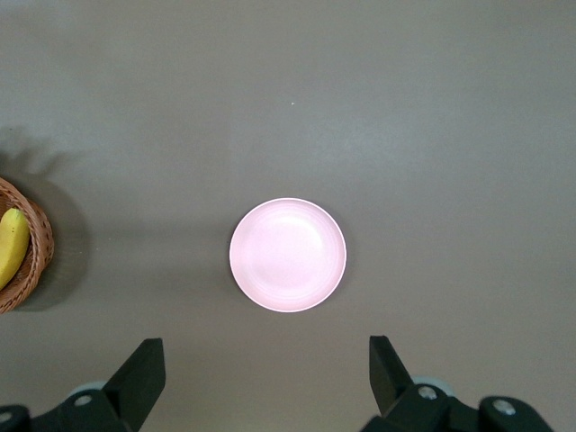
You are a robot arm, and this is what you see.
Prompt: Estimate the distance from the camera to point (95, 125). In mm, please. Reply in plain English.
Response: The estimated depth of point (95, 125) from the camera is 592 millimeters.

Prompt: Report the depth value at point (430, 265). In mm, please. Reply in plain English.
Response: The distance between the lens and point (430, 265) is 612 millimeters.

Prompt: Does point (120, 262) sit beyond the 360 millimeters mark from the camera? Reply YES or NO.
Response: YES

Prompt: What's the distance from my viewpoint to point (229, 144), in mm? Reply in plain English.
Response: The picture puts point (229, 144) at a depth of 593 millimeters.

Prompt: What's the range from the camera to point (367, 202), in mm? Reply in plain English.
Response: Measured from the camera, point (367, 202) is 601 millimeters away.

